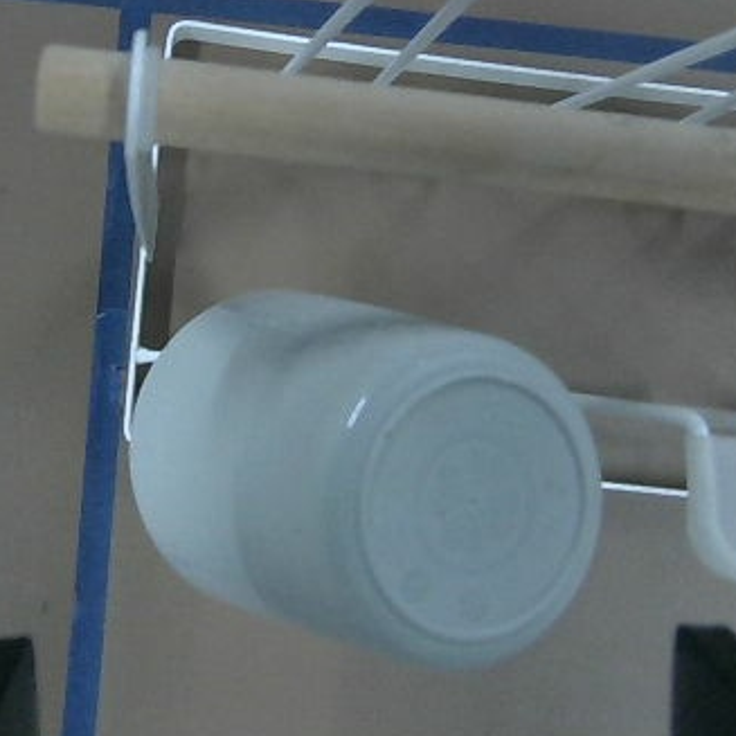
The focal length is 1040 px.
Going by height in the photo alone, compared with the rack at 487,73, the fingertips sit lower.
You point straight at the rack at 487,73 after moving 0.06 m to the right and 0.11 m up.
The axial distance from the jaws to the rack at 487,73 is 0.18 m.
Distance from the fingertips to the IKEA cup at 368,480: 0.03 m.
